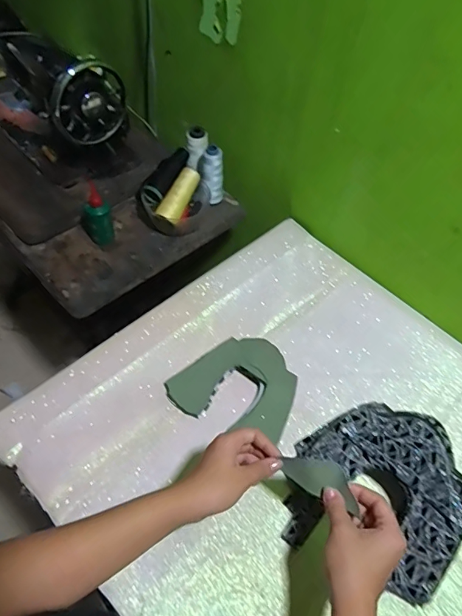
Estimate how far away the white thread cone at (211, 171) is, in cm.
83.6
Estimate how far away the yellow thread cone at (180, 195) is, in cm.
81.0
